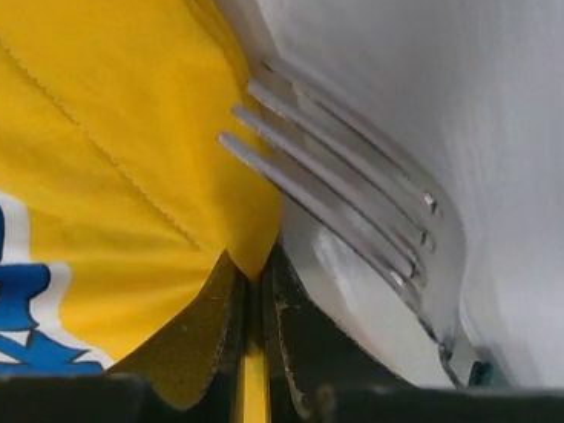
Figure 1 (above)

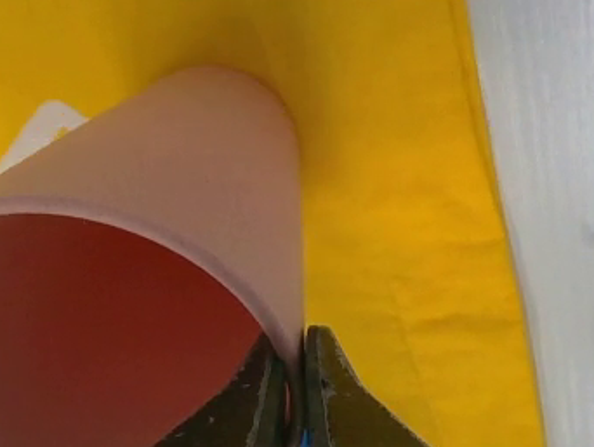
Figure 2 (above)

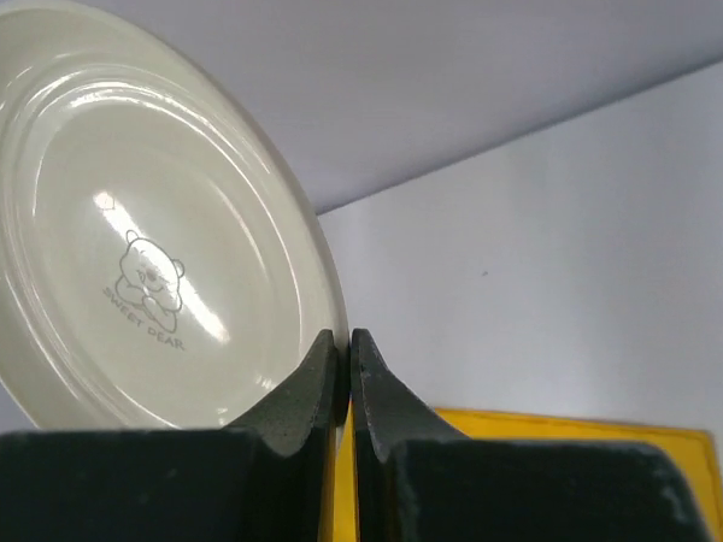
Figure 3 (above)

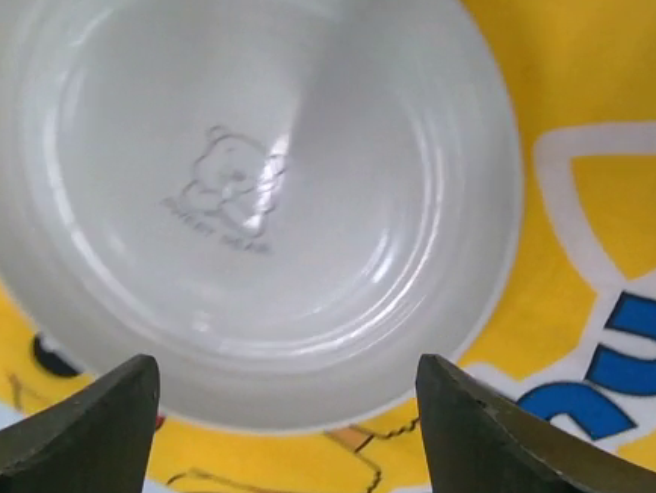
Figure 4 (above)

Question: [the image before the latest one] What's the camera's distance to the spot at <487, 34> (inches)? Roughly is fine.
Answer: 11

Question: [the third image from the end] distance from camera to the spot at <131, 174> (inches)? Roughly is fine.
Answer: 5

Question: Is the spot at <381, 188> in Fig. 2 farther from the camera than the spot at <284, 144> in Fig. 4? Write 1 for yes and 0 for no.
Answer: 1

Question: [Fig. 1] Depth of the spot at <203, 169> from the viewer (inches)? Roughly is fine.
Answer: 5

